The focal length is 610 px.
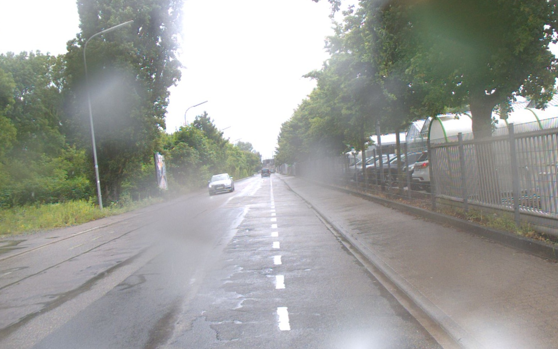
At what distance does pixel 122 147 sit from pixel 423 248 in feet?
123

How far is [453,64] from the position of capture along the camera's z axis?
479 inches

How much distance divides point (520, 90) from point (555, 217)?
16.4ft

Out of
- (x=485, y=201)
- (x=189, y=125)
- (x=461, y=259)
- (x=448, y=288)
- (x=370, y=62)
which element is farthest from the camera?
(x=189, y=125)

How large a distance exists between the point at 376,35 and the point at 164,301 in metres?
11.3

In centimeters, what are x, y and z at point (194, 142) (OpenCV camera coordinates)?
(-895, -323, 6510)

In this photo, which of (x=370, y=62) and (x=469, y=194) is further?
(x=370, y=62)

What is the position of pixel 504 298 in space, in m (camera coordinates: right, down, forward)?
(2.36, 1.24, 6.31)

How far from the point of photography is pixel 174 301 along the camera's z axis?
733 centimetres

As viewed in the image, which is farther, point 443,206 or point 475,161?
point 443,206

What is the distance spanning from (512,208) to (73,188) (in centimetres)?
6335

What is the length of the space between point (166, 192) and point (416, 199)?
30550mm

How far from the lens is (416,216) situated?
14892 mm

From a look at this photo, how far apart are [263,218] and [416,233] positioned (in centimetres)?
825

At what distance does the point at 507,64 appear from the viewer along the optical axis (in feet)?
36.5

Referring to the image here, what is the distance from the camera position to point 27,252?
16.8m

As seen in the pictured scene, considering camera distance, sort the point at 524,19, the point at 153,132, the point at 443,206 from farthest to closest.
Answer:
the point at 153,132
the point at 443,206
the point at 524,19

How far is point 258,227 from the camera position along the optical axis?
16.5 metres

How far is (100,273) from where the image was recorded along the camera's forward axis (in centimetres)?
1059

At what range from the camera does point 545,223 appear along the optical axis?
8994 mm

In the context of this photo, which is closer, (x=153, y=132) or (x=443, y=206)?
(x=443, y=206)

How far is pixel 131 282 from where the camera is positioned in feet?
29.9

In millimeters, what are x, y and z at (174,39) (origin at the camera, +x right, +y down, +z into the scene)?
(-8036, -9889, 47419)
